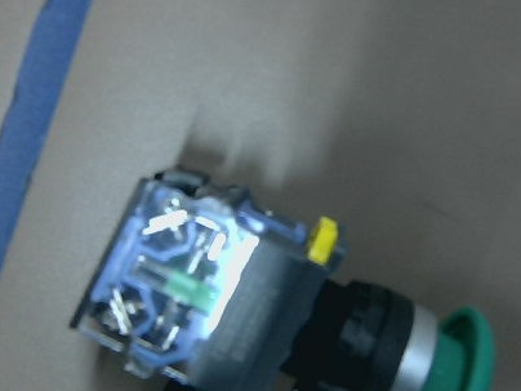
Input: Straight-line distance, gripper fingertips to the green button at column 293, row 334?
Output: Something like 0.06 m.
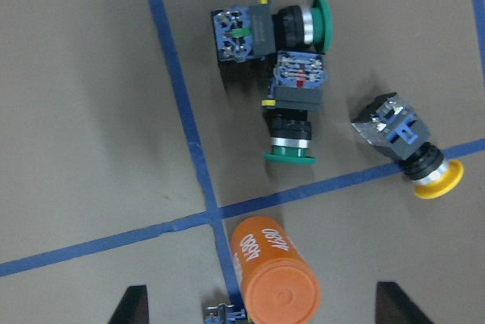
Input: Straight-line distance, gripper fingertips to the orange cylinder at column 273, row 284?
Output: Something like 0.06 m.
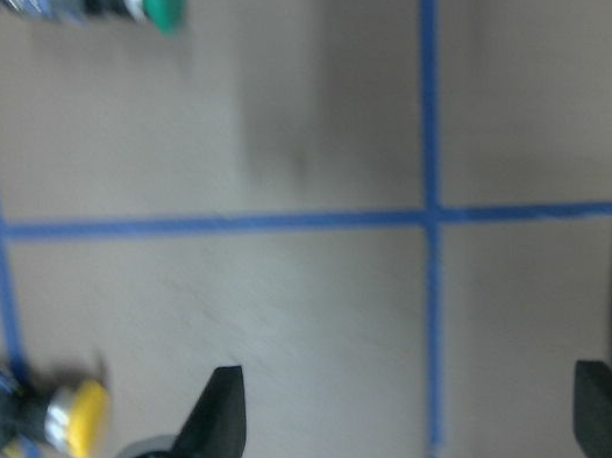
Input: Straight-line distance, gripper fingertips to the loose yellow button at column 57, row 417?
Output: Something like 0.22 m.
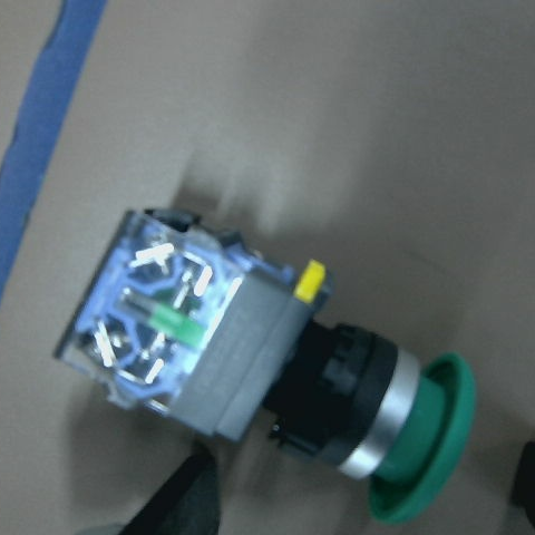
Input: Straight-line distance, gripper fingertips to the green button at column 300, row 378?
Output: Something like 0.07 m.
